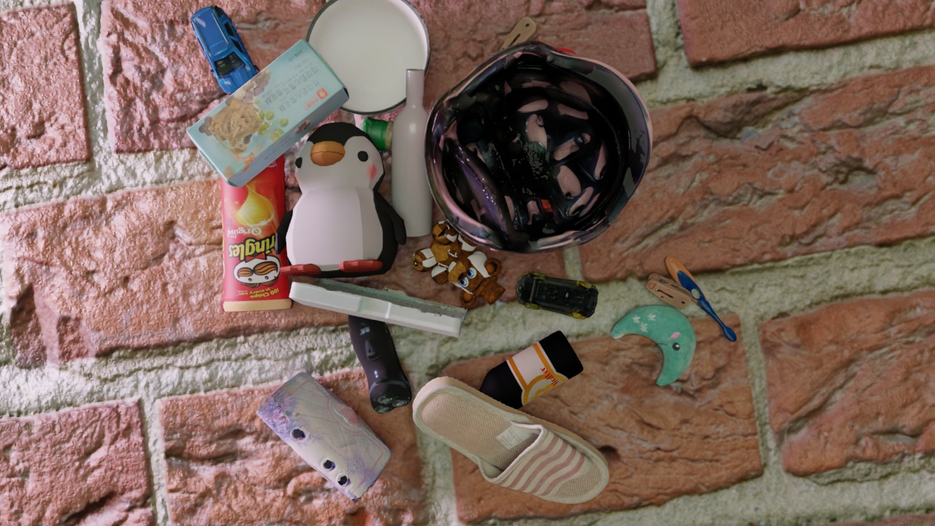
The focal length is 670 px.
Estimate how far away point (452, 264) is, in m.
0.80
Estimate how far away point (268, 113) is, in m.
0.75
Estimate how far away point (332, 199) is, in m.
0.74
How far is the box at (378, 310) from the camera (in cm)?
80.3
